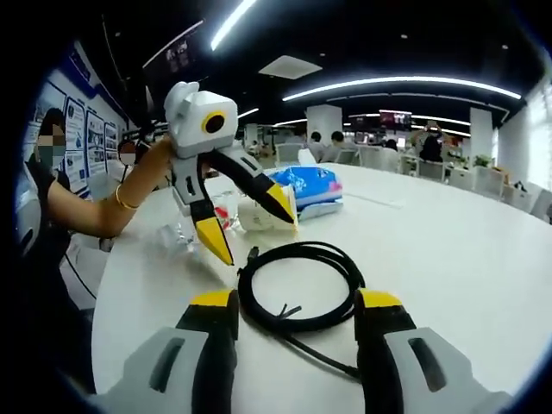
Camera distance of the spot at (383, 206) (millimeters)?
I'd estimate 403 mm.
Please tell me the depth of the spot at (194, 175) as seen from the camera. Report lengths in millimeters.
About 173 mm from the camera.
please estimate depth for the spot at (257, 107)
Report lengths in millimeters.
Maybe 4715 mm.
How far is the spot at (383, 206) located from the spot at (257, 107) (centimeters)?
They're about 540.7 cm apart.
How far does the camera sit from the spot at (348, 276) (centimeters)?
Somewhere near 18.4 cm.
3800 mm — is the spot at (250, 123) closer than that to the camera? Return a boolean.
false
